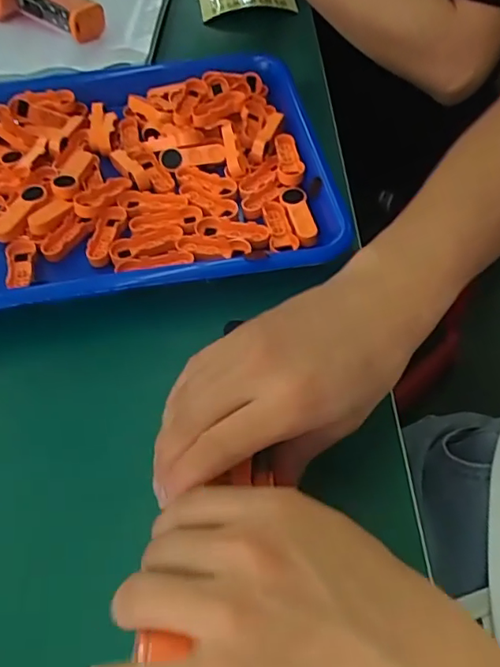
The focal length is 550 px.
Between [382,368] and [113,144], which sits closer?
[382,368]

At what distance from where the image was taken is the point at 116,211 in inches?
15.10

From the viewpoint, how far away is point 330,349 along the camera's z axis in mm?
229

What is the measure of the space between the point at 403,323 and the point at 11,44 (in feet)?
1.636

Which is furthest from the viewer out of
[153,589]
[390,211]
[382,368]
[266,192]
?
[390,211]

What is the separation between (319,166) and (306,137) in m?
0.037

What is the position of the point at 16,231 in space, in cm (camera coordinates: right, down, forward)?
(-15.6, -6.8, 36.3)

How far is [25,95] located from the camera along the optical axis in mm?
431

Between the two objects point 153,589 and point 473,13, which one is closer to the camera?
point 153,589

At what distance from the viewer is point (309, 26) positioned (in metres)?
0.544

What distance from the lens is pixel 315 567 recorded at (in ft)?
0.576

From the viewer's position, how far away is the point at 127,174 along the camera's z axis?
1.306 ft

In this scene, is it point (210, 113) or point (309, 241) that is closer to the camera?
point (309, 241)

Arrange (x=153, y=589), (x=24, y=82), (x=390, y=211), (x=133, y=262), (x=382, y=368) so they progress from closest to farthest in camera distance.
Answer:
(x=153, y=589) → (x=382, y=368) → (x=133, y=262) → (x=24, y=82) → (x=390, y=211)

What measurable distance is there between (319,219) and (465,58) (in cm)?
20.8

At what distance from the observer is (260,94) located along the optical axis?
0.455m

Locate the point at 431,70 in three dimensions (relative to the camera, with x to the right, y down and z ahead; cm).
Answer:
(14.9, -21.6, 44.4)

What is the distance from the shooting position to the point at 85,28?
493 millimetres

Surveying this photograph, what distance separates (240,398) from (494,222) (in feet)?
0.530

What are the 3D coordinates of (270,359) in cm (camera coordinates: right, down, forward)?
(0.8, 1.1, 22.9)

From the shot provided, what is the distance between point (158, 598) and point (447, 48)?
44.0cm

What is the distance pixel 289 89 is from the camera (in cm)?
43.4

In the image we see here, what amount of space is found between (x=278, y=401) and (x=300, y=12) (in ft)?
1.574
